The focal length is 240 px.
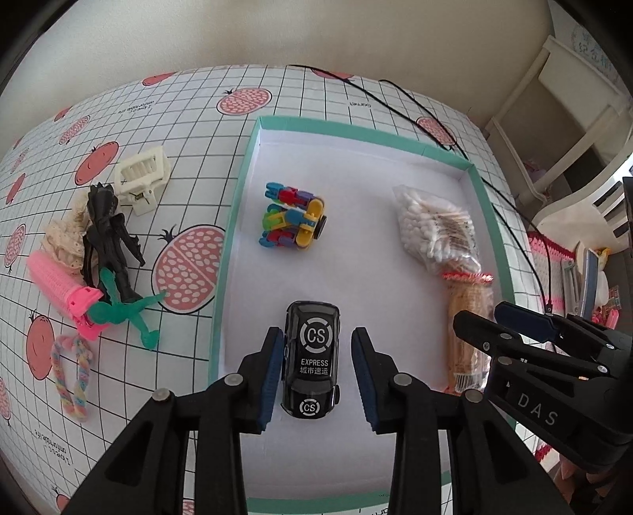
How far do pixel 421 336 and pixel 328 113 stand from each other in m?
0.24

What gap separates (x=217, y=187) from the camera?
7.08 inches

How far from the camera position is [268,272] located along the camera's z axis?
0.530 feet

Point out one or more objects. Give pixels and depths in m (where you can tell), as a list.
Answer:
- colourful block toy [293, 220]: 0.143 m
- cream hair clip [143, 178]: 0.152 m
- black toy car [313, 359]: 0.122 m
- pink hair roller [61, 287]
- teal-rimmed tray [234, 222]: 0.152 m

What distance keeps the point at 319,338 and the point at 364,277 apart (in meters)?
0.06

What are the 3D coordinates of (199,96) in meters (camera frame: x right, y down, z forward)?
(-0.146, -0.221, 0.224)

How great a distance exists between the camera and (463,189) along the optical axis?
0.689ft

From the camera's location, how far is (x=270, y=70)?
0.26 meters

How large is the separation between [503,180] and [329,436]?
36.8 cm

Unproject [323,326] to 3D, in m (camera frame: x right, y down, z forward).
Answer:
(0.005, 0.029, 0.126)

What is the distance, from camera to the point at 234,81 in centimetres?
24.0

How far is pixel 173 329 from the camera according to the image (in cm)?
14.2

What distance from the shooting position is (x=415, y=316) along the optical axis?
0.515 feet

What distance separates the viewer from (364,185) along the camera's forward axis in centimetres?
19.3

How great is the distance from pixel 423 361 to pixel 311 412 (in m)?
0.09

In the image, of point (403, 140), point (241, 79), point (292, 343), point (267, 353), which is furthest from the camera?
point (241, 79)

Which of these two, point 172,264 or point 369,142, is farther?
point 369,142

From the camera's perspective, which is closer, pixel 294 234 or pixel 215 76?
pixel 294 234
